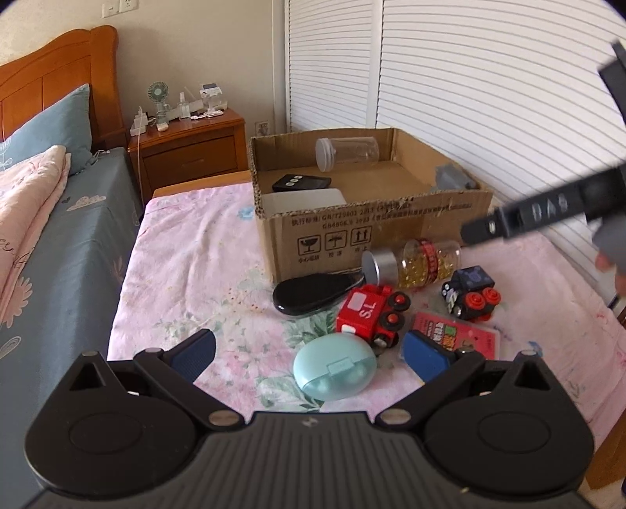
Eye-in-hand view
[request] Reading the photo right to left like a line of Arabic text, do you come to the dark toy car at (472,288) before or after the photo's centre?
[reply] before
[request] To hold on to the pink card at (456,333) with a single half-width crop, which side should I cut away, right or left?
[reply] left
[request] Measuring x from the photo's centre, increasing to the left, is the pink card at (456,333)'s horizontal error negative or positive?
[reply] negative
